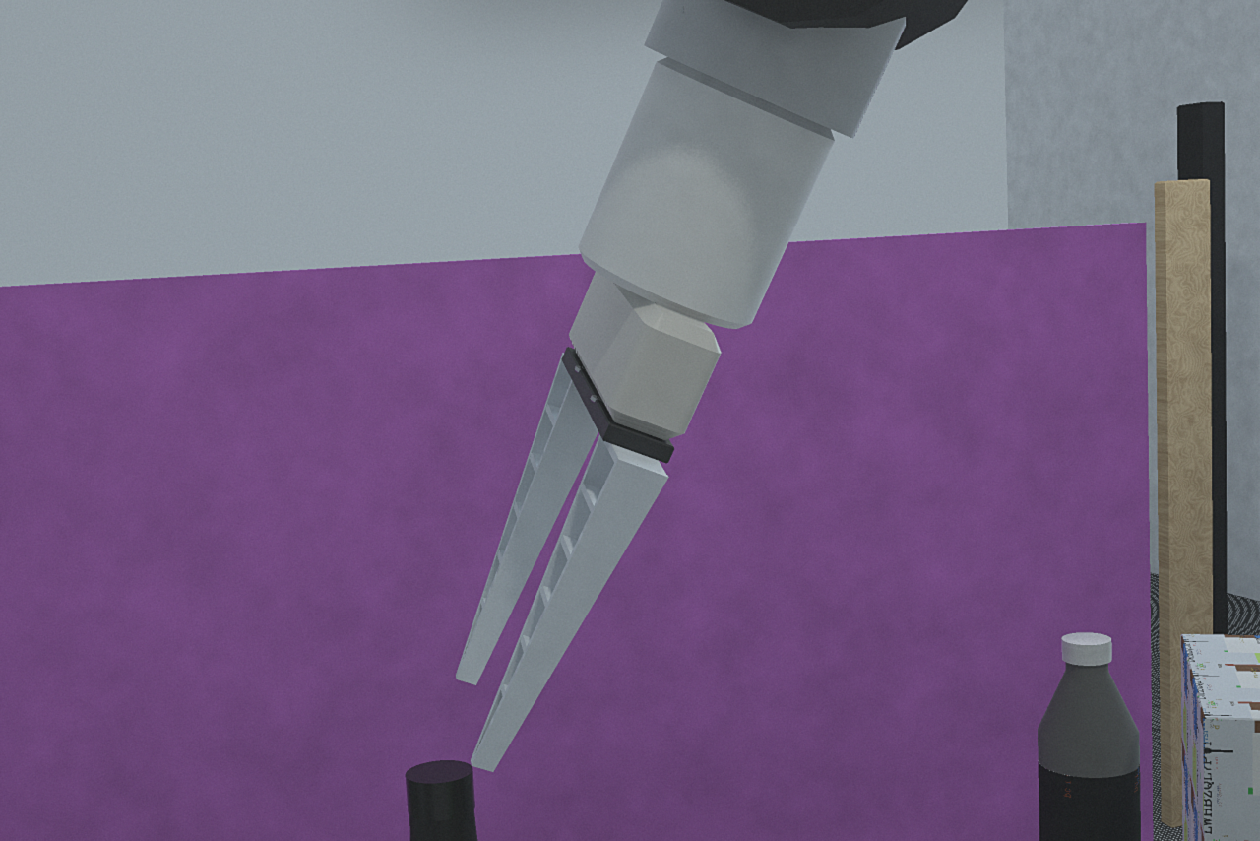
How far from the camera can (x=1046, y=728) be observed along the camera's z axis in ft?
3.27

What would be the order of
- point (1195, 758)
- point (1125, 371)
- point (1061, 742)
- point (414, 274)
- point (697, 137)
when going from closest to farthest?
point (697, 137) < point (1195, 758) < point (1061, 742) < point (414, 274) < point (1125, 371)

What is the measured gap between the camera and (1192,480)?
3.19m

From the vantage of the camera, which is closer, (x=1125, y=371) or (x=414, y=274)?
(x=414, y=274)

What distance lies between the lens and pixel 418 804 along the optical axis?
2.283 ft

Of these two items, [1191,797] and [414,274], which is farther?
[414,274]

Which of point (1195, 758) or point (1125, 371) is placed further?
point (1125, 371)

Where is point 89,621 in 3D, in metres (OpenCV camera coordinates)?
(-0.374, 0.139, 1.101)

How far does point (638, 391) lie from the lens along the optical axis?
49.3 centimetres

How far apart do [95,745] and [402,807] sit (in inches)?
8.78

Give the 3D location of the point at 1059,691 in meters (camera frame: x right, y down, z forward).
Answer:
(0.269, 0.170, 0.997)

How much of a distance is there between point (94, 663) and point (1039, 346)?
76.7 centimetres

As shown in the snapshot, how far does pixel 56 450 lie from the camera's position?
1083 millimetres

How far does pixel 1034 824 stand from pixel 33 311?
35.12 inches

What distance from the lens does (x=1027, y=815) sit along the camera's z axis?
1.34 meters

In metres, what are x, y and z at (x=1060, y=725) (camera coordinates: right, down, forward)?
(0.267, 0.189, 0.987)

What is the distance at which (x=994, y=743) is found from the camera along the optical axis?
132.5cm

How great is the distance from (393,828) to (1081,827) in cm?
49.8

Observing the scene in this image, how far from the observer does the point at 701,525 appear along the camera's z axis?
122.8 cm

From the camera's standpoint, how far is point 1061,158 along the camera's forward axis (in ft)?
18.84

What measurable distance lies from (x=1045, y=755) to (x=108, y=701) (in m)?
0.63

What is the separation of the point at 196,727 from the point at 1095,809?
0.61 metres

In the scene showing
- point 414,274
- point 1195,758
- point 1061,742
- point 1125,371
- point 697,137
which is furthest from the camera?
point 1125,371
